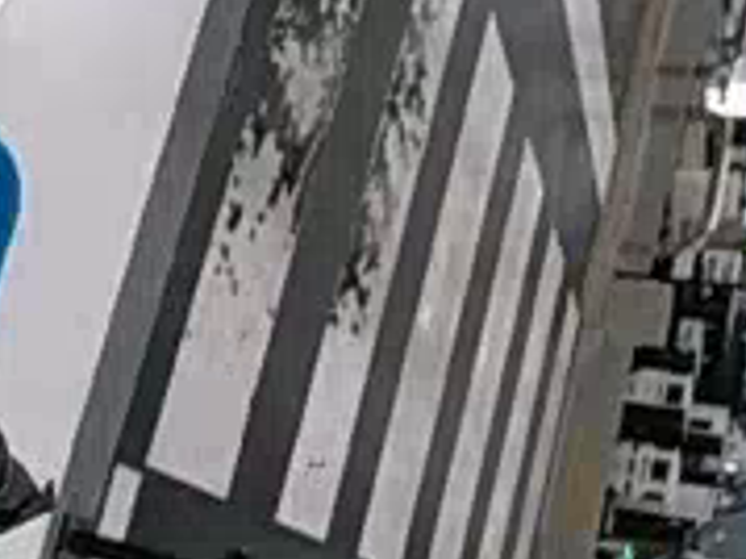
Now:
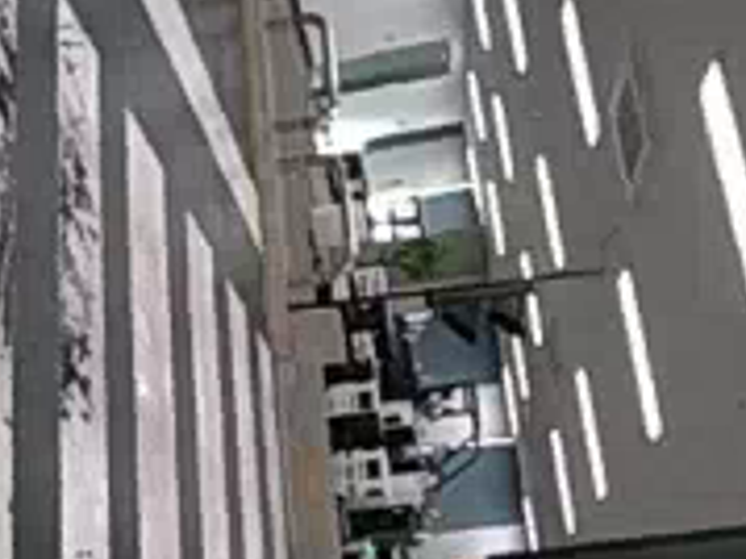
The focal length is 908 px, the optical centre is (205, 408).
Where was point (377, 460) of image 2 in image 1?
[667, 463]
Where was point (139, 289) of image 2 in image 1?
[450, 212]
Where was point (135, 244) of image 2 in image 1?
[459, 162]
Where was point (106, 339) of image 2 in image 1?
[399, 255]
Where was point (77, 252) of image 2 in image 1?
[392, 156]
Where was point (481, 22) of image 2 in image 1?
out of view
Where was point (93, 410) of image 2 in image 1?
[365, 325]
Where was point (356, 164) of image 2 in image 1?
out of view
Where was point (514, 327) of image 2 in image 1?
out of view
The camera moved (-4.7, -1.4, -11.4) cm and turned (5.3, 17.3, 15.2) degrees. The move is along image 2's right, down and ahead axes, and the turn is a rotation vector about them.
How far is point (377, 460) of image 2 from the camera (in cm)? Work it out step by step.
Same point in image 1: (667, 463)
Lens distortion: small
Corrected for the turn = (667, 463) rotated by (-5.3, -17.3, -15.2) degrees = (372, 460)
Shift in x = 372 - 377 = -5 px, too small to triangulate
Depth by eye ≈ 867.6 cm
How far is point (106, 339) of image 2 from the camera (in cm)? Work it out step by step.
Same point in image 1: (399, 255)
Lens distortion: small
Corrected for the turn = (399, 255) rotated by (-5.3, -17.3, -15.2) degrees = (89, 333)
Shift in x = 89 - 106 = -17 px
Pixels from centre = 89 - 205 = -116 px
Depth = (focal length · move right - pixels from centre · move ahead) / shift = (908 · (-4.7) - (-116) · (-11.4)) / (-17) = (-4267.6 - 1322.4) / (-17) = -5590 / (-17) = 328.8 cm
